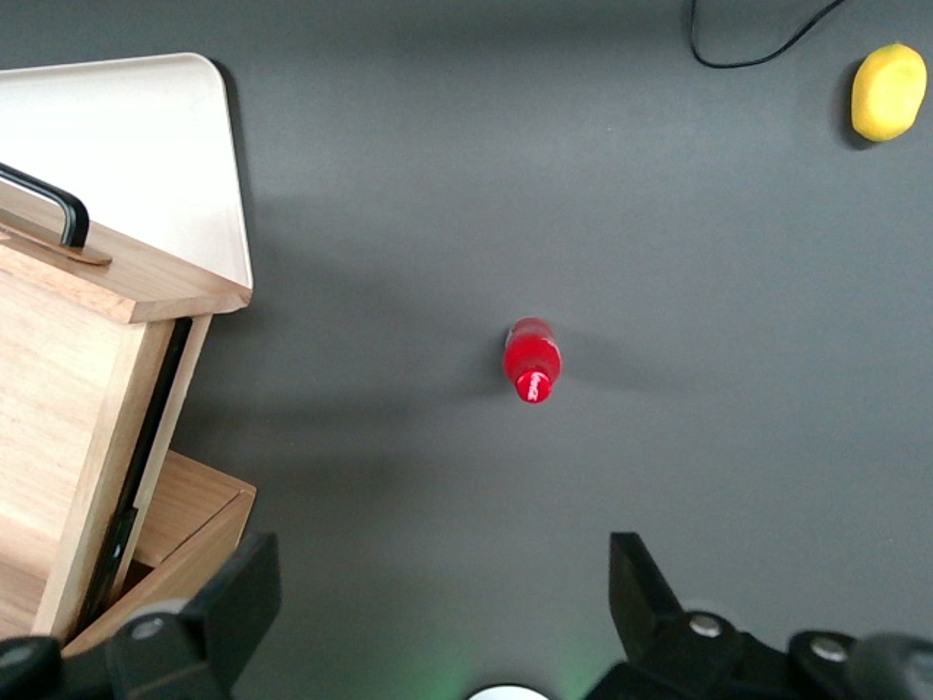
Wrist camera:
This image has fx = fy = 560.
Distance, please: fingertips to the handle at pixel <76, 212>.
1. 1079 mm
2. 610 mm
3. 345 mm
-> 3
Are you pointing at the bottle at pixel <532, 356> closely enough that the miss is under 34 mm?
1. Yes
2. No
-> 2
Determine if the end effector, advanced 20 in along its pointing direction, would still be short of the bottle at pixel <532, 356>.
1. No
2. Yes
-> 1
